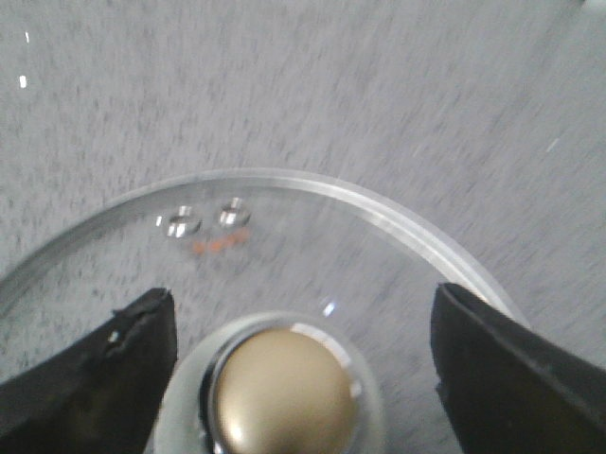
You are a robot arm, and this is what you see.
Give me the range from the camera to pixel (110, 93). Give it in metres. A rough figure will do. 0.27 metres
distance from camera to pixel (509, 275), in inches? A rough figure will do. 9 inches
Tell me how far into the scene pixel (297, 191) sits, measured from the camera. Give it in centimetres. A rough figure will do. 25 centimetres
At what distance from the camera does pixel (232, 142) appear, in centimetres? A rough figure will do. 26 centimetres
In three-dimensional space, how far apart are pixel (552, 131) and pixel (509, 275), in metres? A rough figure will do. 0.13 metres
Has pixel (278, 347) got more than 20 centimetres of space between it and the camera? no
